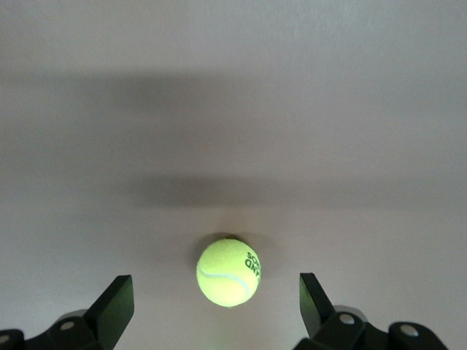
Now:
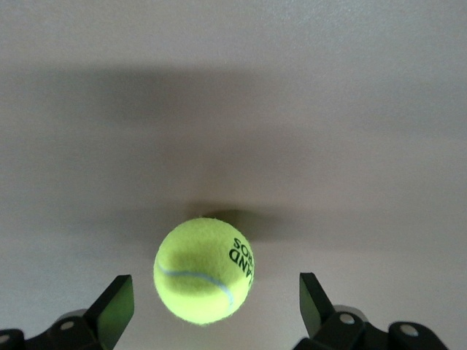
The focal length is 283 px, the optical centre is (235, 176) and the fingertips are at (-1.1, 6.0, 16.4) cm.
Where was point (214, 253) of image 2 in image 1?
[236, 262]
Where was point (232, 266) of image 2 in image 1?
[247, 270]
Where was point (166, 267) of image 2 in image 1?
[206, 271]
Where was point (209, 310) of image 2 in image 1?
[233, 297]
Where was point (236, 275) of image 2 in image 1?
[249, 275]
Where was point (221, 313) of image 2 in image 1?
[241, 300]
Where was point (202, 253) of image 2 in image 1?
[228, 263]
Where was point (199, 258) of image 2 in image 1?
[227, 266]
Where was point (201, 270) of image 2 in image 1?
[228, 273]
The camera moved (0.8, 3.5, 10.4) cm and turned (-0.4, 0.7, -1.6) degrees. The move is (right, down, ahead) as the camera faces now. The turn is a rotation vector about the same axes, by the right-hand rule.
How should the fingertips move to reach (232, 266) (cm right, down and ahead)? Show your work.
In image 1: (247, 270)
Lens distortion: small
Without the rotation = (247, 270) rotated by (0.4, -0.7, 1.6) degrees = (241, 268)
Disparity in x = 241 - 232 = 9 px, too small to triangulate
Estimated depth ~ 16.4 cm
Right of the camera = (x - centre x) * depth / focal length = (232 - 235) * 16.4 / 283 = -0.2 cm
Down from the camera = (y - centre y) * depth / focal length = (266 - 176) * 16.4 / 283 = 5.2 cm
Offset = (right, down, depth) - fingertips = (-0.2, 5.2, 16.4) - (-1.1, 6.0, 16.4) = (0.9, -0.8, 0.0) cm
Between the fingers? yes
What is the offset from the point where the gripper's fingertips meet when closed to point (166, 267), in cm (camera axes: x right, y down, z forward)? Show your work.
In image 1: (206, 271)
Lens distortion: small
Without the rotation = (206, 271) rotated by (0.4, -0.7, 1.6) degrees = (200, 268)
Disparity in x = 200 - 166 = 34 px
Pixels from centre = 200 - 235 = -35 px
Depth = (focal length * move right - pixels from centre * move ahead) / disparity = (283 * 0.8 - (-35) * 10.4) / 34 = (226.4 - (-364)) / 34 = 590.4 / 34 = 17.4 cm
Right of the camera = (x - centre x) * depth / focal length = (166 - 235) * 17.4 / 283 = -4.2 cm
Down from the camera = (y - centre y) * depth / focal length = (267 - 176) * 17.4 / 283 = 5.6 cm
Offset = (right, down, depth) - fingertips = (-4.2, 5.6, 17.4) - (-1.1, 6.0, 16.4) = (-3.1, -0.4, 1.0) cm
Between the fingers? maybe
